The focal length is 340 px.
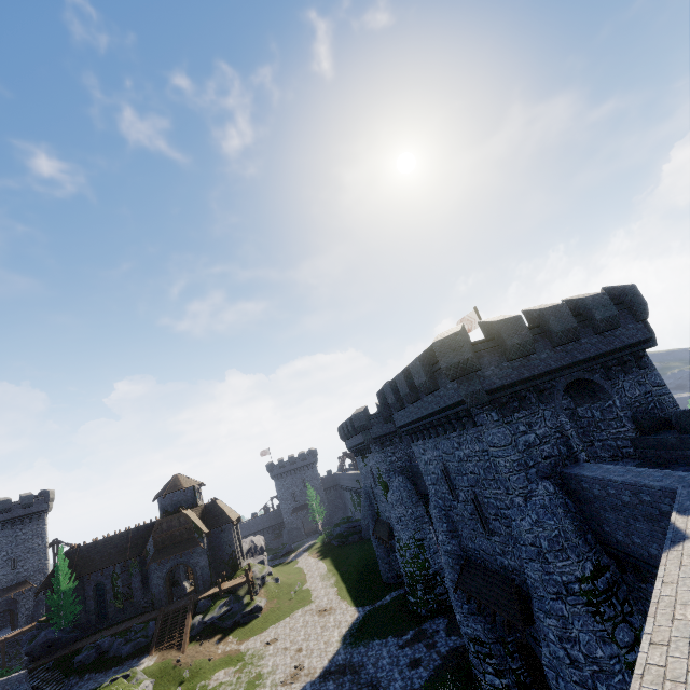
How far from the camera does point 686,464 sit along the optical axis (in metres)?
13.1

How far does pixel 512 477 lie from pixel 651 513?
4610mm

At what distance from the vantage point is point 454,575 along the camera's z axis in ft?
65.6

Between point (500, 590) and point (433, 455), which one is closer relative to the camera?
point (500, 590)

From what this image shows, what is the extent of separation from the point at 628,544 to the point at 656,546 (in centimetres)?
151

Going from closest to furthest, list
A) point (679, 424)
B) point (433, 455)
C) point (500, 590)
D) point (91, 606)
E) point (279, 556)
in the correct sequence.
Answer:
point (679, 424) < point (500, 590) < point (433, 455) < point (91, 606) < point (279, 556)

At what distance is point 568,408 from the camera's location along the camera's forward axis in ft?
66.2

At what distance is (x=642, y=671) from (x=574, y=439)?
1235cm

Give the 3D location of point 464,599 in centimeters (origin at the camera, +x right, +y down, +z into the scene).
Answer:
(667, 1428, 1933)

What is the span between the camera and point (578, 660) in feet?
38.3

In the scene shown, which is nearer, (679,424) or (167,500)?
(679,424)

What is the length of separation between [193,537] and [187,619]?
27.0 feet

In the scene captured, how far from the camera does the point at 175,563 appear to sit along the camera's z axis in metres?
40.0

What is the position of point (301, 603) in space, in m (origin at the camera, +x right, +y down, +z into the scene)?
(-4.80, 28.37, 37.91)

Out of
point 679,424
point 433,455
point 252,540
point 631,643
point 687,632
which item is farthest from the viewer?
point 252,540

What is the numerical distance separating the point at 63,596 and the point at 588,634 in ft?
166

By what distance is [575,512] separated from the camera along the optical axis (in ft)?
44.2

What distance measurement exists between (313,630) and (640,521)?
31.0m

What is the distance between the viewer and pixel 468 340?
14938 mm

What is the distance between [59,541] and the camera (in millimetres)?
55844

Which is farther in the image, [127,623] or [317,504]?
[317,504]

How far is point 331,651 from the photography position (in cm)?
2656

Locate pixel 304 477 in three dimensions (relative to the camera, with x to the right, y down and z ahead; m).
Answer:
(-9.19, 30.03, 78.44)
